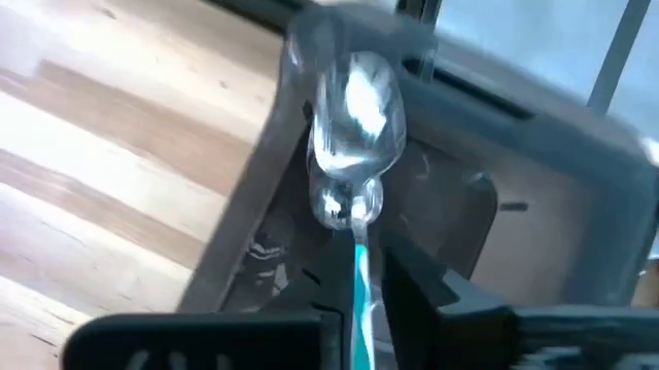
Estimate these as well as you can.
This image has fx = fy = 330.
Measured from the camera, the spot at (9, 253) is 18 cm away.
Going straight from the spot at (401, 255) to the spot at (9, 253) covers 21 cm.
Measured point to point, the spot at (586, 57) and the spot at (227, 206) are 24 cm apart.
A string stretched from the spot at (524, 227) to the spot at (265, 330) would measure 20 cm.
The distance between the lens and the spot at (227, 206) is 19 cm.
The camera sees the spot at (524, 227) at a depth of 19 cm.
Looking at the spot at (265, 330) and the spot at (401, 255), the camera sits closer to the spot at (265, 330).
